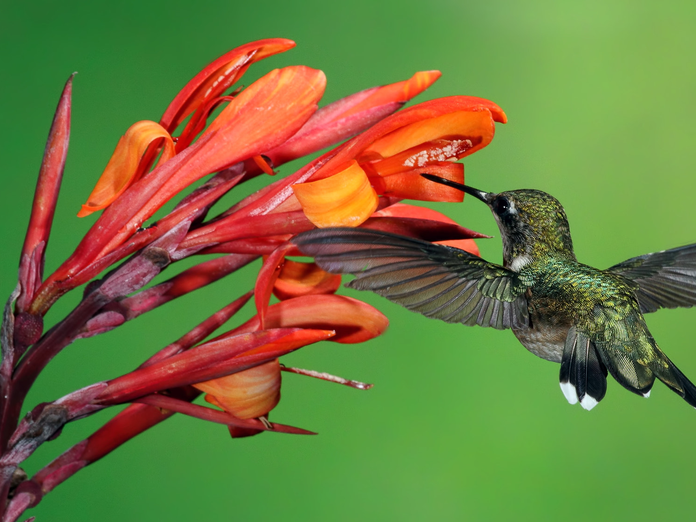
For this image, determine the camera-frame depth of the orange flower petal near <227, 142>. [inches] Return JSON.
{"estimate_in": 8.2}

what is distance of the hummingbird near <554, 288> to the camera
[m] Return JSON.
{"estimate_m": 0.240}

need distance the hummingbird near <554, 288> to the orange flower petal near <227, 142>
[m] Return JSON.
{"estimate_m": 0.074}

